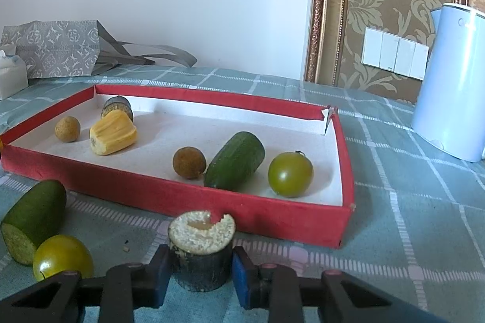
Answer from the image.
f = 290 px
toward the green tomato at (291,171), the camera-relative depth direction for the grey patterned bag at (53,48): closer
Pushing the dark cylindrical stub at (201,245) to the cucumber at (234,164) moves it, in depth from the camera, farther
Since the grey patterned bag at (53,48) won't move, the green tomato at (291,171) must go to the left in the image to meet it.
